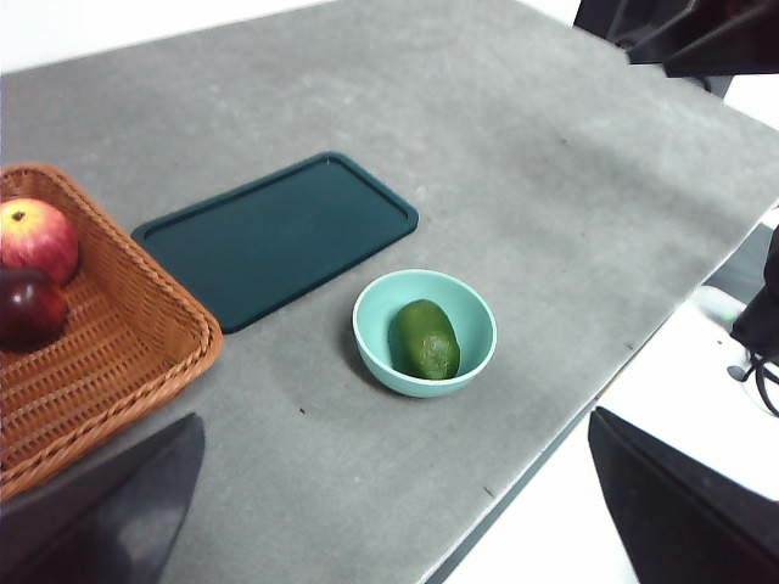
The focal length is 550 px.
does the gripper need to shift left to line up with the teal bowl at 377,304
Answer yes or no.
Yes.
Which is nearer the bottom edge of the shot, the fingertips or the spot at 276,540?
The spot at 276,540.
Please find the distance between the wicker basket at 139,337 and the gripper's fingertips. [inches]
15.9 inches.
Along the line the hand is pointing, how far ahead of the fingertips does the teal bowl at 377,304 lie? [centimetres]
34.8 centimetres.
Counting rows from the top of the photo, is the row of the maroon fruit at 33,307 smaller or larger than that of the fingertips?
Smaller.
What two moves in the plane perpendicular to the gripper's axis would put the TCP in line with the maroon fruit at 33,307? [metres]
0.273 metres left, 0.084 metres down.
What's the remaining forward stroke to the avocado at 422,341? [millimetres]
302 millimetres.
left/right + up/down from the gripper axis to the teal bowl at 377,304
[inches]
0.8 inches left, 4.3 inches down.
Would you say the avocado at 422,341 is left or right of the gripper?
Right.
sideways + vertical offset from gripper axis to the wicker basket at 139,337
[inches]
8.5 inches left, 5.0 inches down.
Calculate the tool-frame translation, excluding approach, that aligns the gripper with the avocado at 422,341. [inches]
0.7 inches right, 4.9 inches down.
